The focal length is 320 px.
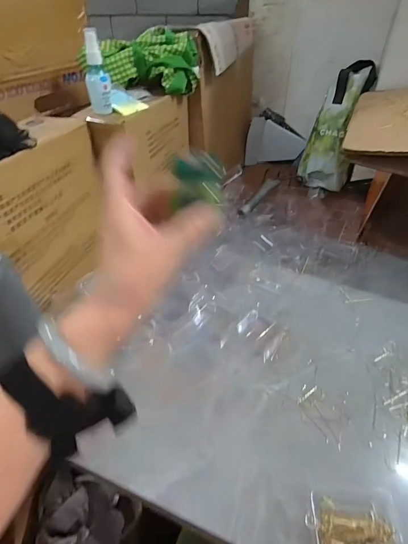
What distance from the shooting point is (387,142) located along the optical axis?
55.5 centimetres

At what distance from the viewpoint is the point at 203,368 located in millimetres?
486

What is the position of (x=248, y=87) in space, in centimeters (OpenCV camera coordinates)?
(13.3, -55.2, 96.6)

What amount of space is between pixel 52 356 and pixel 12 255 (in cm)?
30.9

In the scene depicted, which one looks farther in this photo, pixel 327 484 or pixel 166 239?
pixel 327 484

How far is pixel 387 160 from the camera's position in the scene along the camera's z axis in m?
0.567

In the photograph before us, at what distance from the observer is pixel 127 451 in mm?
404

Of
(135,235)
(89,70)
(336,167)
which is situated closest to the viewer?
(135,235)

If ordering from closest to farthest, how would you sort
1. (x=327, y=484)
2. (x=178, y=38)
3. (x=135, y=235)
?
(x=135, y=235), (x=327, y=484), (x=178, y=38)

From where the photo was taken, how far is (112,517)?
2.160 feet

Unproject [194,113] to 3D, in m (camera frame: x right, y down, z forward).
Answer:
(-0.023, -0.383, 0.780)

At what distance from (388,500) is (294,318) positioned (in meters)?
0.272

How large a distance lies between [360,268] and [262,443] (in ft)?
1.386

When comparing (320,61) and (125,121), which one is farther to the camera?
(320,61)

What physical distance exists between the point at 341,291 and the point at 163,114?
0.501 metres

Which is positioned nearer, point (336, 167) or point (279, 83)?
point (336, 167)

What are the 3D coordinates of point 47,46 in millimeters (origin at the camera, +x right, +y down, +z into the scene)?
(-317, -456, 655)

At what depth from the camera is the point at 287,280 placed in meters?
0.640

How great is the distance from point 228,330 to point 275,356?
86 mm

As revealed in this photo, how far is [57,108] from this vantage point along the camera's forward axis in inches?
28.95

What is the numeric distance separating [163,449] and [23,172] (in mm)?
419

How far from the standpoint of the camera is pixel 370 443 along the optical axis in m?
0.414

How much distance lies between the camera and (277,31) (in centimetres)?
93.2
